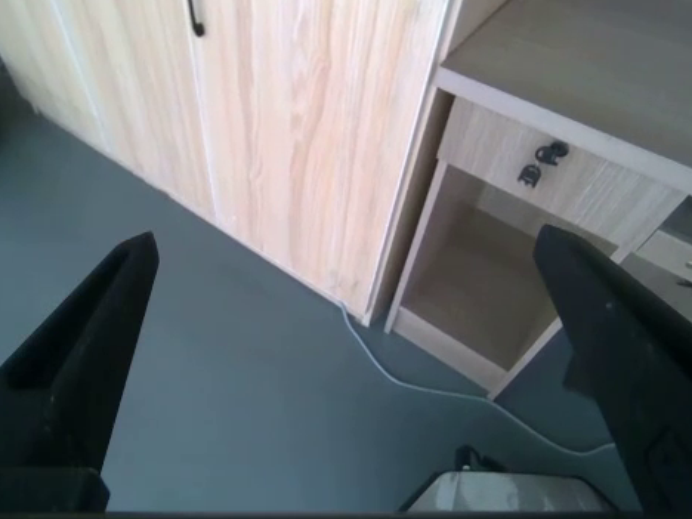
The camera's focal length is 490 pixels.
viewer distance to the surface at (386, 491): 100.9 cm
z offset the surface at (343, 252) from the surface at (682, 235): 36.5 cm
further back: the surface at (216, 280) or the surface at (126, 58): the surface at (216, 280)
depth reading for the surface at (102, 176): 145.8 cm
